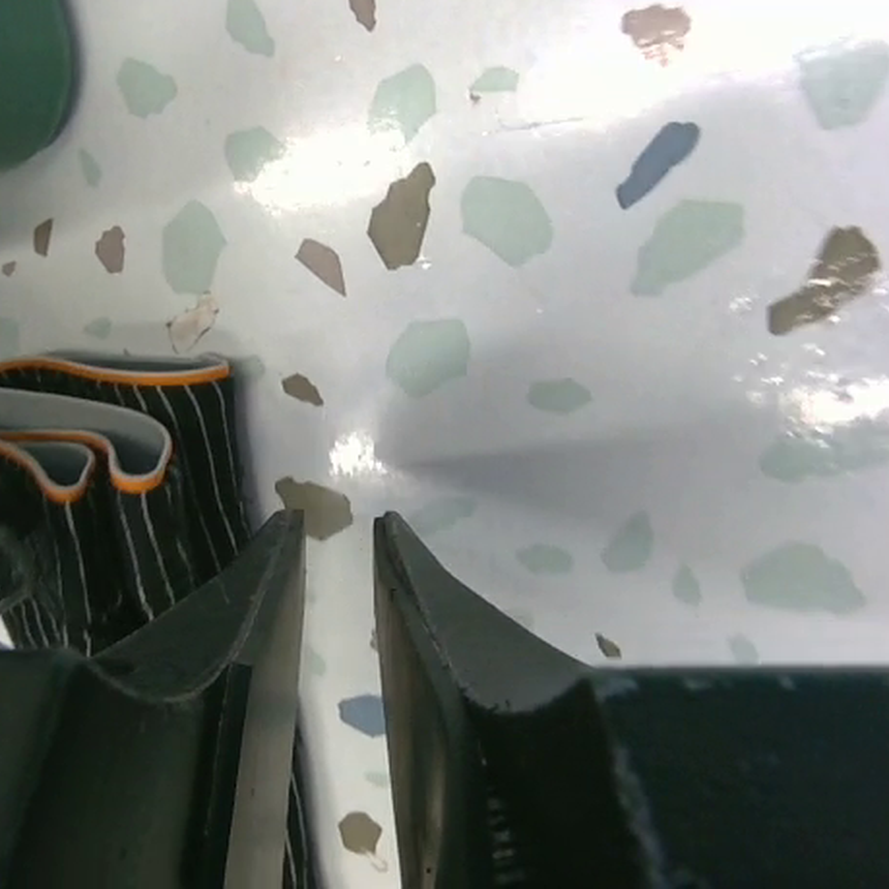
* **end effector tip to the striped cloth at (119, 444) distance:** 47 millimeters
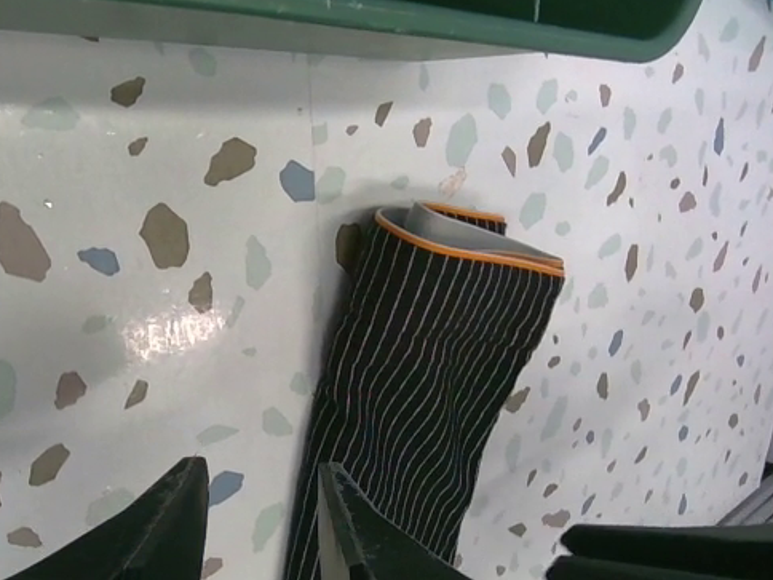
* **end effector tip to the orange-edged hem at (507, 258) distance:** 126 millimeters
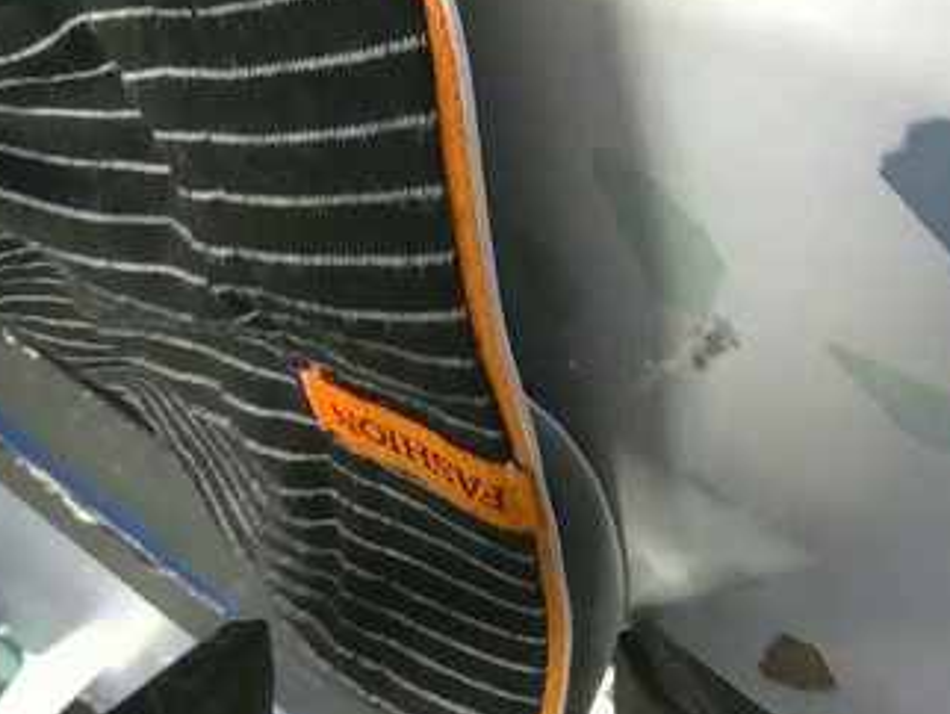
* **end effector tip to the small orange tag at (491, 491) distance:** 43 millimeters
